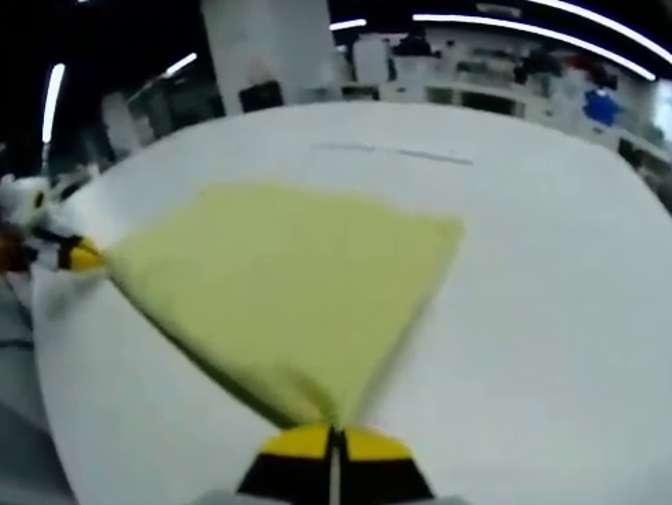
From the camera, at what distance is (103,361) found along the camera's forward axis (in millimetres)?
172

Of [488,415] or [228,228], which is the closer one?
[488,415]

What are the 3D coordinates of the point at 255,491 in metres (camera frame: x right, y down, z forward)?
(-0.022, 0.064, 0.056)

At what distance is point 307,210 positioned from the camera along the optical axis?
28.1cm

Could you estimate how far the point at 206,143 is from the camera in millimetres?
843

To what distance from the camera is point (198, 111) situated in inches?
178.90

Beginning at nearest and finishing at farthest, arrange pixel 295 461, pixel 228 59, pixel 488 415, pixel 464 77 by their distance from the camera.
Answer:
pixel 295 461 < pixel 488 415 < pixel 228 59 < pixel 464 77

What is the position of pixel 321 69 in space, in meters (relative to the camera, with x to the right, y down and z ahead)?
(-0.126, -1.789, 2.379)

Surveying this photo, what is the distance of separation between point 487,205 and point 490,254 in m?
0.09

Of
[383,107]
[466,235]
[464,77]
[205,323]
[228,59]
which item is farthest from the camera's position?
[464,77]

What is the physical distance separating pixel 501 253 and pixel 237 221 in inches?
10.03

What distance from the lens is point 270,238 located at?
248 mm

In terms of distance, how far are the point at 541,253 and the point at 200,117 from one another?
18.961 ft

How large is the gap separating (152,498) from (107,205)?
2.418 feet

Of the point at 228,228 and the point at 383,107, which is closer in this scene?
the point at 228,228

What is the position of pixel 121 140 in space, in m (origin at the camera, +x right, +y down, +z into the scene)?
(-4.038, -2.333, 4.095)

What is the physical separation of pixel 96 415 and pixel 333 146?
530 millimetres

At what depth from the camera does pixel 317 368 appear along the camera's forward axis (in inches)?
5.32

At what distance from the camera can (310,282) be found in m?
0.19

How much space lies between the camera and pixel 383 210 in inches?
10.52

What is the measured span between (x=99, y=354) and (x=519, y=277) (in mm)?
361

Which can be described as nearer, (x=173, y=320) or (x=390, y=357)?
(x=390, y=357)

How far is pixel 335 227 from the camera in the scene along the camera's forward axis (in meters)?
0.25
